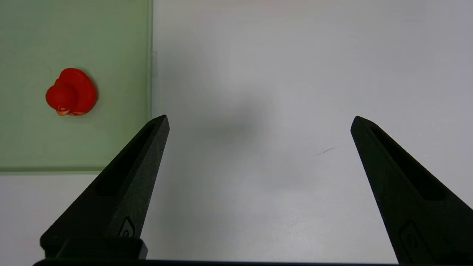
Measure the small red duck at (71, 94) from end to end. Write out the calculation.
Physical size ≈ 4.8 cm
Edge pixels: (56, 110), (89, 77)
Size in the image = √((89 - 56)² + (110 - 77)²) = 47 px
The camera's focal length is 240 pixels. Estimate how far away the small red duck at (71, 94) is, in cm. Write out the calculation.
Depth = focal length × physical size / size in the image = 240 × 4.8 / 47 = 24.5 cm
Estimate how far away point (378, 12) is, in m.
0.288
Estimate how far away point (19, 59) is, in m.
0.279
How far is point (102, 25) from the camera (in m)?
0.283
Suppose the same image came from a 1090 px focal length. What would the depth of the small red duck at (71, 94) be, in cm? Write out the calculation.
Depth = focal length × physical size / size in the image = 1090 × 4.8 / 47 = 111.3 cm
